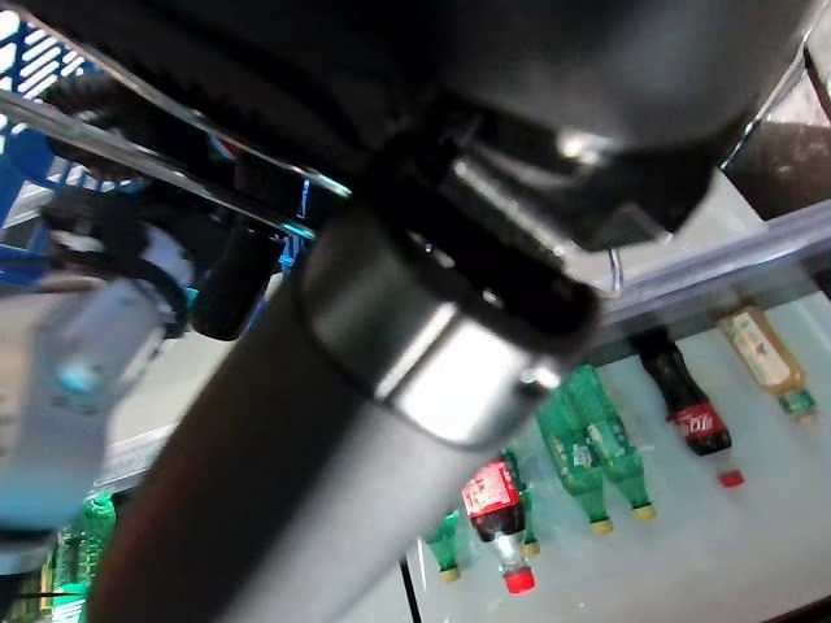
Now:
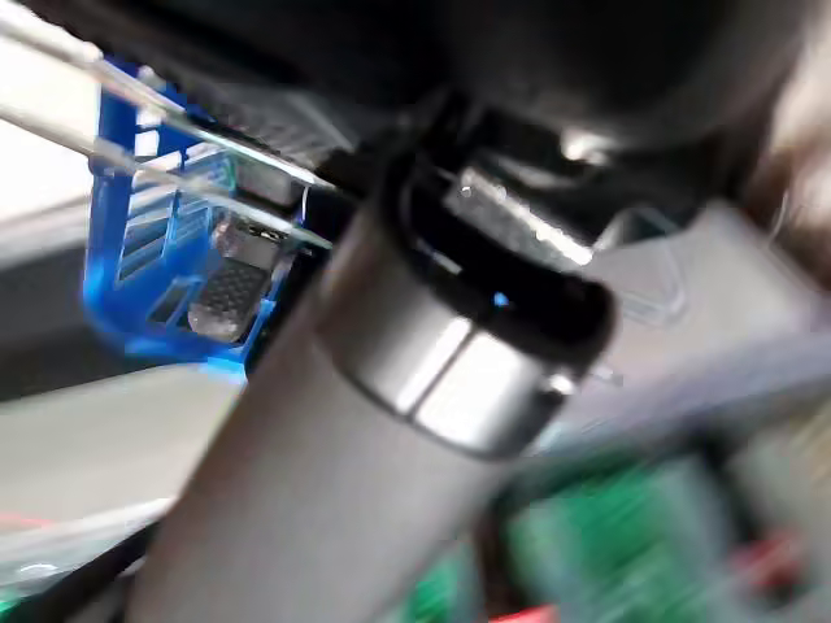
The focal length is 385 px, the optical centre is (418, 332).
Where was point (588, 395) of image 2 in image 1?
hidden
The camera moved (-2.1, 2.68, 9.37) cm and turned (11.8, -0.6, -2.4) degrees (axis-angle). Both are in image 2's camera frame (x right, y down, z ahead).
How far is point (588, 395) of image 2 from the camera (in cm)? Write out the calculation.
In image 1: hidden, so can't triangulate
Depth by eye: about 31.1 cm
